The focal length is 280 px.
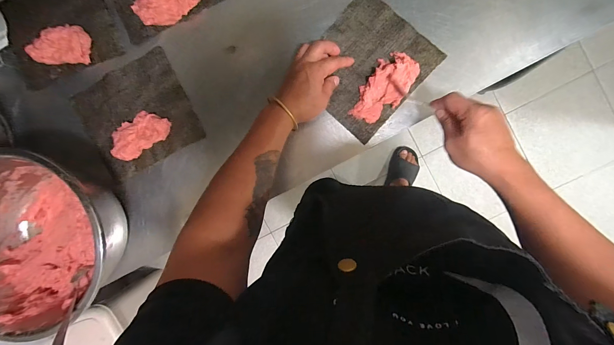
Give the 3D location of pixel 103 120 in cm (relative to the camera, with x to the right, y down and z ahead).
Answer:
(-39.0, -10.0, 54.0)

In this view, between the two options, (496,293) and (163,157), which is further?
(163,157)

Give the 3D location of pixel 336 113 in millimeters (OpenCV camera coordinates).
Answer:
(52, -104, 498)

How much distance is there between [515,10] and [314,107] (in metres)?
0.376

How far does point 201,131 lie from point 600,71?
5.231 ft

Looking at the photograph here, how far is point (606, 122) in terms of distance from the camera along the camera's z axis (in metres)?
1.192

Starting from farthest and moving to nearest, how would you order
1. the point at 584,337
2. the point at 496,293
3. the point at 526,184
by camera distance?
the point at 526,184 > the point at 496,293 > the point at 584,337

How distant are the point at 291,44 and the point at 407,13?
0.206m

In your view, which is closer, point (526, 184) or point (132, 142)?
point (526, 184)

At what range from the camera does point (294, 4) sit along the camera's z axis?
0.501 m

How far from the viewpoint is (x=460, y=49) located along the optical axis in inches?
18.99

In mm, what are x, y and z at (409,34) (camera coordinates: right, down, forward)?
(174, -235, 477)

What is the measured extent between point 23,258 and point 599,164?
6.276 ft

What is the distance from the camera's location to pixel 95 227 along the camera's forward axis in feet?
1.363

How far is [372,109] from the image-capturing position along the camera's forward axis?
481 mm

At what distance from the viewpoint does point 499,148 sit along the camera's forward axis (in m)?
0.356

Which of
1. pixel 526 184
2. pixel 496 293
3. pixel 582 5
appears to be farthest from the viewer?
pixel 582 5

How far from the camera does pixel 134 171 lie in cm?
53.0

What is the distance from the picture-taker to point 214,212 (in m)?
0.345

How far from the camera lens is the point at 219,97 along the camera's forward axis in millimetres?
513

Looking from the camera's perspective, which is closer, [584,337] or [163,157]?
[584,337]

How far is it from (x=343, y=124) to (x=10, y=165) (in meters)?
0.572

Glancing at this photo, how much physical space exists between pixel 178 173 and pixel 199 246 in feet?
0.857
